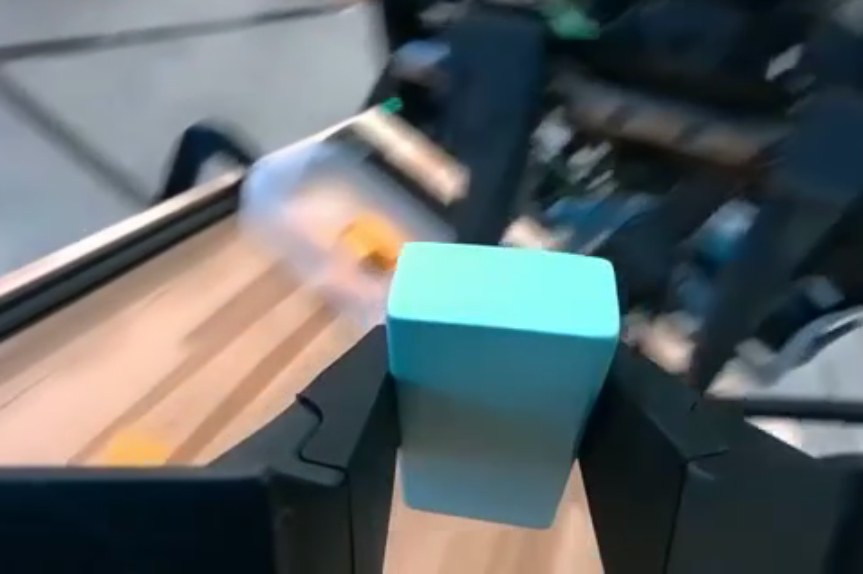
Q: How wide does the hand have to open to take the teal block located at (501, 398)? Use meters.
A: It's about 0.030 m across.
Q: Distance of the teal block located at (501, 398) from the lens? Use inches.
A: The depth is 3.2 in.
